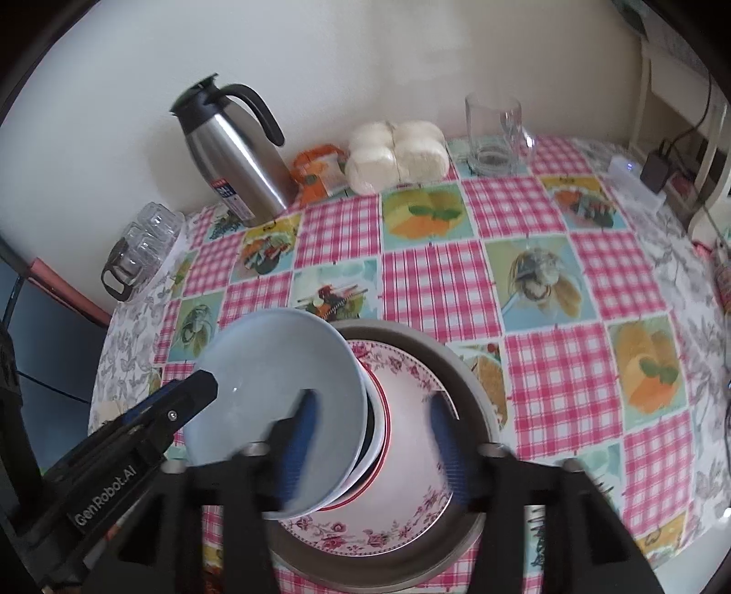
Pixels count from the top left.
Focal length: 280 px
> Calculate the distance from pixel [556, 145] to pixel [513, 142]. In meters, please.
0.167 meters.
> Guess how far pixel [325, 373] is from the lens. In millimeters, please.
144 millimeters.
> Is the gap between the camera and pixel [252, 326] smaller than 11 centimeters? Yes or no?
No.
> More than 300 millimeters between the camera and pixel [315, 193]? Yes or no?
Yes.
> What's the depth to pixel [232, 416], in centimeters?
15.2 centimeters.
